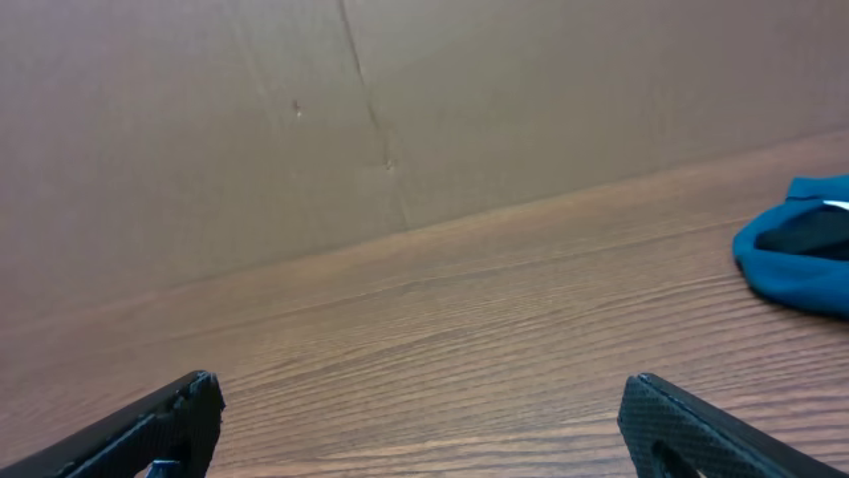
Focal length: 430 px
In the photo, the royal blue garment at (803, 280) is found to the right of the gripper.
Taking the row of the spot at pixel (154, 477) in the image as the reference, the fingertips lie above it.
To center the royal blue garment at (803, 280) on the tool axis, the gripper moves 0.274 meters right and 0.084 meters down.
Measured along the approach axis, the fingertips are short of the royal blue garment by 0.196 meters.
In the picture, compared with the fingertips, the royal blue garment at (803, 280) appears higher.
